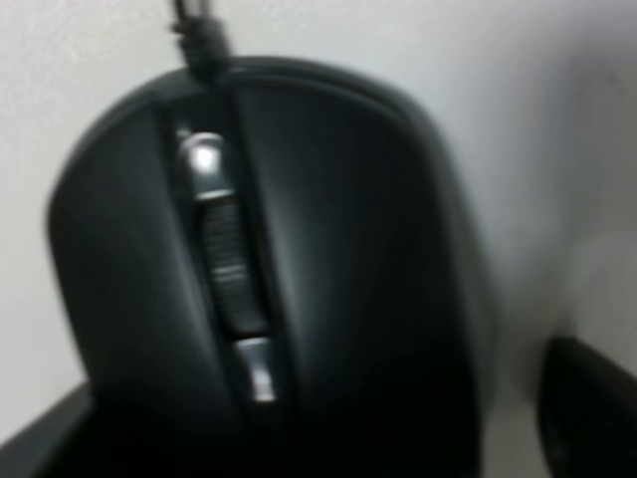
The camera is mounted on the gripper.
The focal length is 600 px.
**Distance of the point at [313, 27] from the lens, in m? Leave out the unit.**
0.080

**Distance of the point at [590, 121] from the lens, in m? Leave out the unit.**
0.085

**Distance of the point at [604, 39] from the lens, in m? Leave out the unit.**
0.081

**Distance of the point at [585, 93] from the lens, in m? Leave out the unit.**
0.084

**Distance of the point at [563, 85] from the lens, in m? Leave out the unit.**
0.083

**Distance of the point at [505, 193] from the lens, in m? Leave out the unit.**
0.090

